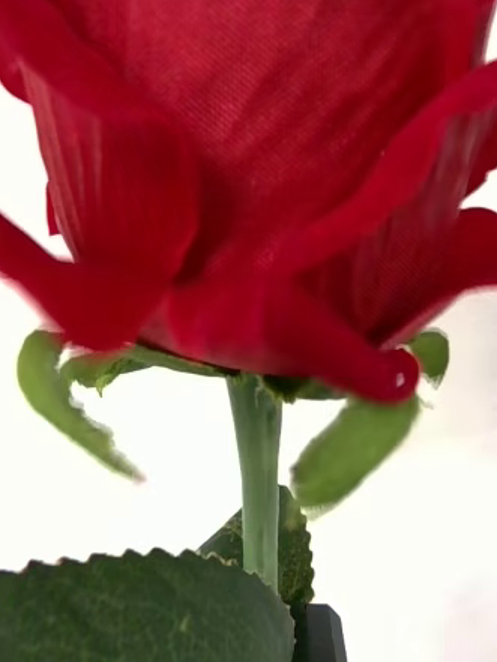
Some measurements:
Quick one: depth of the surface at (467, 487)?

The surface at (467, 487) sits about 18.1 centimetres away.

Let me know the depth of the surface at (195, 406).

19.2 centimetres, roughly.

the camera and the surface at (488, 605) less than 8 centimetres apart?

No.

